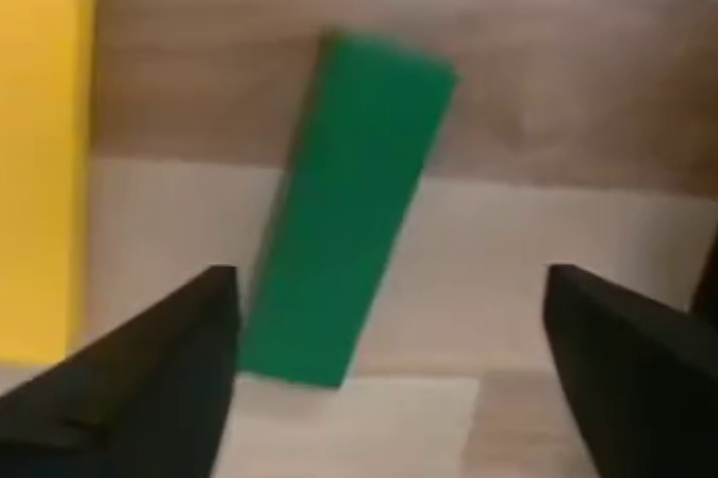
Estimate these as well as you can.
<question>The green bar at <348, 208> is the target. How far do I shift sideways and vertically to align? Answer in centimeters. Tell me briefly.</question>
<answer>Approximately 0.9 cm to the left and 0.3 cm up.</answer>
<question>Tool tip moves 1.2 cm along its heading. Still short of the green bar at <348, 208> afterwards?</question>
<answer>yes</answer>
